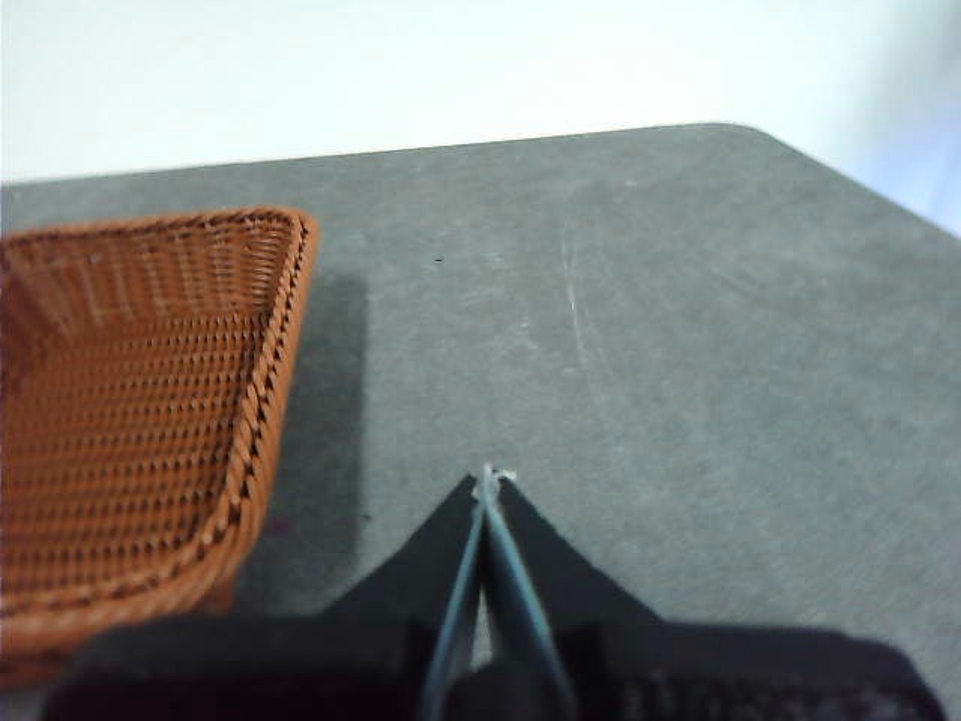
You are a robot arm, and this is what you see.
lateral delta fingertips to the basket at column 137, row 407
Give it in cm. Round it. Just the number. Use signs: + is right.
-18
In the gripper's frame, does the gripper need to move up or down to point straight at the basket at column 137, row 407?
down
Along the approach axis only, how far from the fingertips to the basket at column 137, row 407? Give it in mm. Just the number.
194
